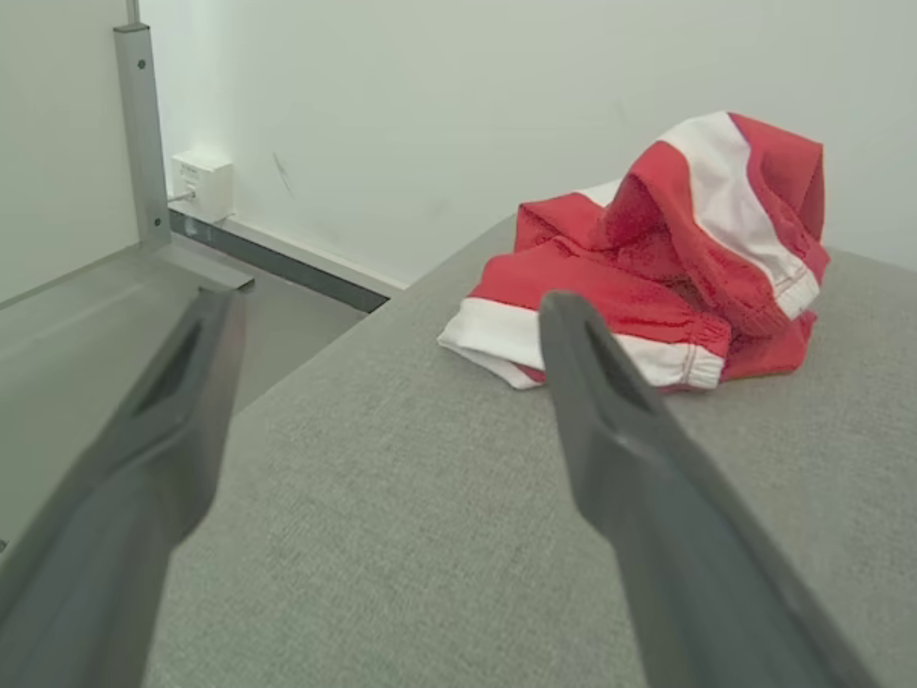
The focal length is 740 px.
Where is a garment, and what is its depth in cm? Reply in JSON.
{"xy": [684, 242], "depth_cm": 33.8}
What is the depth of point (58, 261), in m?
0.97
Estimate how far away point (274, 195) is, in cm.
108.6
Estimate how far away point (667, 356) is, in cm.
33.9
